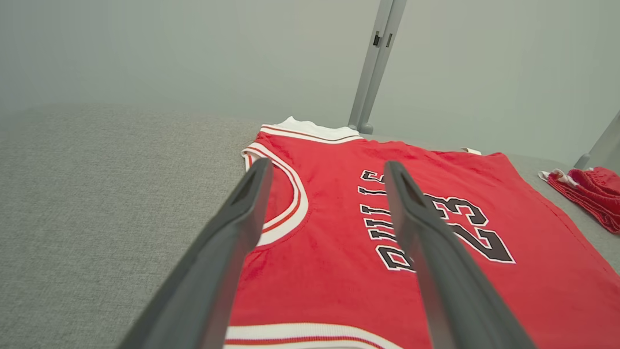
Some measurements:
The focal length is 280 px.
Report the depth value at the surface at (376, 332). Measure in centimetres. 19.7 cm.
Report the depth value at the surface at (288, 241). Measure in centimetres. 24.3 cm.
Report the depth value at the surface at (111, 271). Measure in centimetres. 20.9 cm.
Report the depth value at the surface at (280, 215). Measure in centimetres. 25.9 cm.
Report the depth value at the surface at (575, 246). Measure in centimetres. 31.6 cm.
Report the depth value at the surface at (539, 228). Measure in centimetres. 32.9 cm.
